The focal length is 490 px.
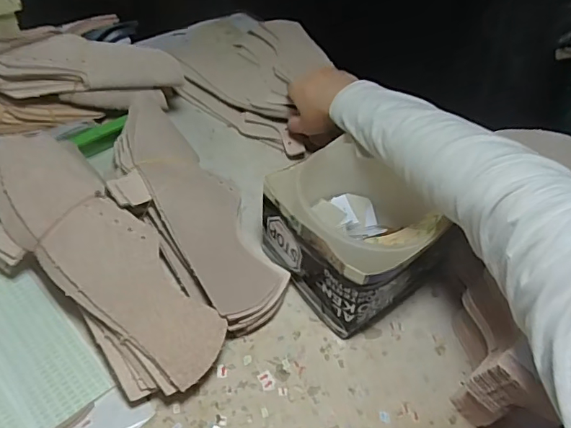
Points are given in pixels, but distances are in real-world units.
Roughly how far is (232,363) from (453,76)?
1.617 meters

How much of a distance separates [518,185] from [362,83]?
0.208 meters

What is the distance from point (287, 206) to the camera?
403mm

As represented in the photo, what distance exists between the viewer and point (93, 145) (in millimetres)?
539

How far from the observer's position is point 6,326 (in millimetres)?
420

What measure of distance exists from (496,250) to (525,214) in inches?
1.35

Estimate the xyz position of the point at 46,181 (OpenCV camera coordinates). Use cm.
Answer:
(-20.1, -2.8, 41.7)

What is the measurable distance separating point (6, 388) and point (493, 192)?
38.3 cm

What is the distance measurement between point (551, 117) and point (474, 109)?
0.948 ft

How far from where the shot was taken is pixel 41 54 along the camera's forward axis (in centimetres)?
50.2

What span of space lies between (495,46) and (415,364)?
5.048 feet

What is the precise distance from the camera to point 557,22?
1.442 metres

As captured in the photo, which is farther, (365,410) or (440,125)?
(365,410)

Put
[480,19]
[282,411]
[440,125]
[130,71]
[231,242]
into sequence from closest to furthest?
[440,125] → [282,411] → [231,242] → [130,71] → [480,19]

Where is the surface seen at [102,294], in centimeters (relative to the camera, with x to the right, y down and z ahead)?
(-14.7, 6.5, 39.8)

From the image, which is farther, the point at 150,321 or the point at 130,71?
the point at 130,71

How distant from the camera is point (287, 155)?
57.5cm

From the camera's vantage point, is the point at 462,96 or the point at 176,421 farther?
the point at 462,96

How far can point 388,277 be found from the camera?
378mm

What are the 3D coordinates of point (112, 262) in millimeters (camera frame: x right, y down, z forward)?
(-144, 40, 411)

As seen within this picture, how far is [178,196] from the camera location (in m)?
0.460

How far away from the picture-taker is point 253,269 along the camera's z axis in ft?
1.450

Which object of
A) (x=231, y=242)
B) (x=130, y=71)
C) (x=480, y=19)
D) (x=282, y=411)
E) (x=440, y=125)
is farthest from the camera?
(x=480, y=19)
